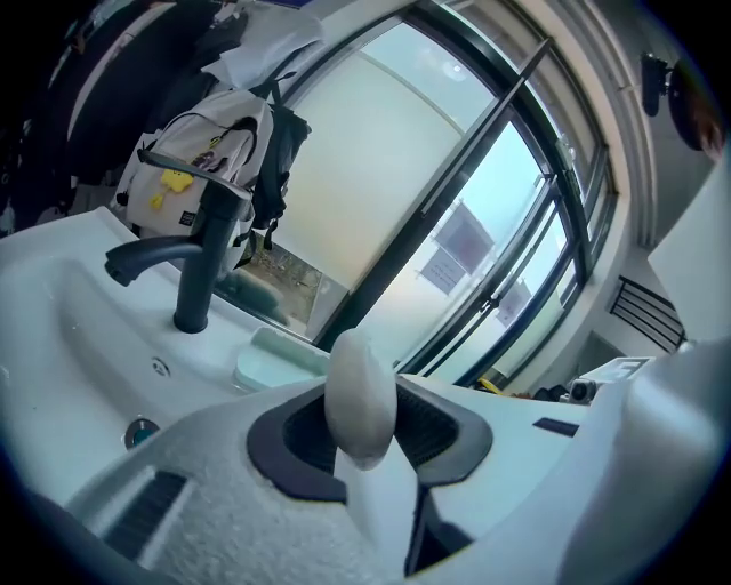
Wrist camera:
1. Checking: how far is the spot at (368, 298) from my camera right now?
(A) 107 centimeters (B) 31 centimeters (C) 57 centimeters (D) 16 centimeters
(A) 107 centimeters
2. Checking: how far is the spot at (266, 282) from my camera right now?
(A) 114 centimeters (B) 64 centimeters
(A) 114 centimeters
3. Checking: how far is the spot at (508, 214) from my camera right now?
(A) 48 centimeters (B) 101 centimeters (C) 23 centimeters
(B) 101 centimeters
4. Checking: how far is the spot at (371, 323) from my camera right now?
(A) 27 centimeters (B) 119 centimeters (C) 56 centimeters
(B) 119 centimeters
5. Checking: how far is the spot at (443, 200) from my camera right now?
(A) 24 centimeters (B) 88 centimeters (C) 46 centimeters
(B) 88 centimeters
